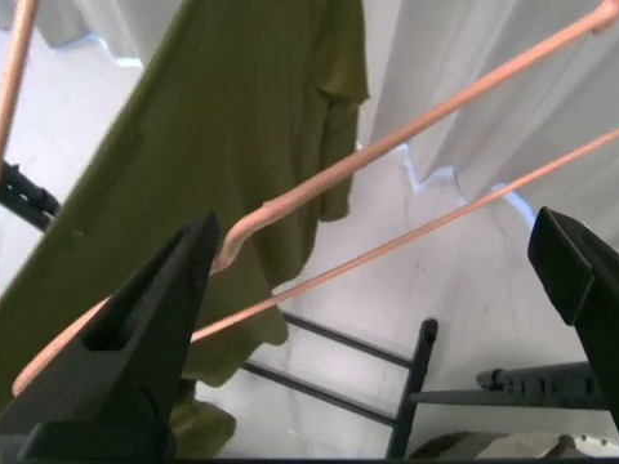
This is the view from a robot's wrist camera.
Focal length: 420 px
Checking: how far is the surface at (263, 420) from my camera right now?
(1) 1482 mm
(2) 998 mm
2
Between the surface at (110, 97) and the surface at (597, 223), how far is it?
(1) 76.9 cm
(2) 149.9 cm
2
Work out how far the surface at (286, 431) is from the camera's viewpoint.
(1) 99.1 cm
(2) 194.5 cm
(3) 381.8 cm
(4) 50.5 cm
1
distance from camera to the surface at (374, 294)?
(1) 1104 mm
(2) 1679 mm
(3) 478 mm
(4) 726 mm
1
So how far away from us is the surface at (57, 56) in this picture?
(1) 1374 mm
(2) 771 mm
1
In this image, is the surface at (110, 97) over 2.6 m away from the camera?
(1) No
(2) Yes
1
